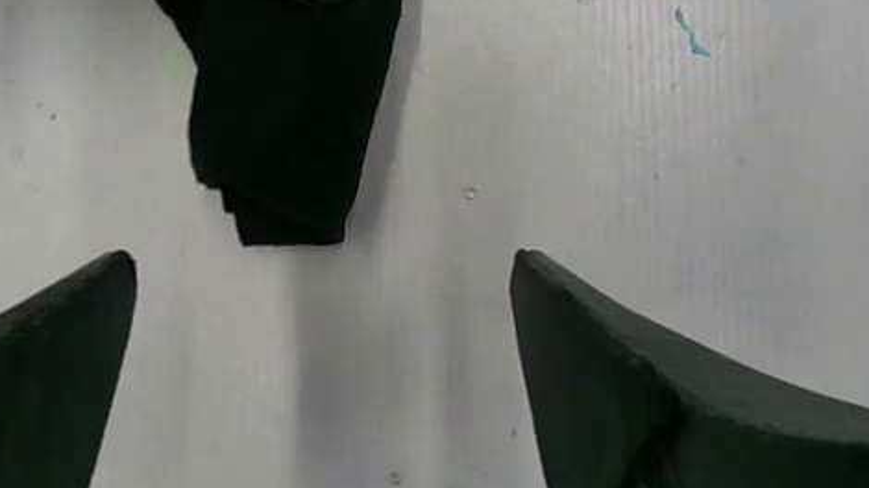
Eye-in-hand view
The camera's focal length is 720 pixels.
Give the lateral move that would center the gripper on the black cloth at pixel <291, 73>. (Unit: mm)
13 mm to the left
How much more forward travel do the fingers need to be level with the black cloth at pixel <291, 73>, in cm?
approximately 7.2 cm
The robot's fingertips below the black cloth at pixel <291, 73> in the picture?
yes
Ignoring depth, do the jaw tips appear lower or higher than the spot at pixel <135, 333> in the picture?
higher
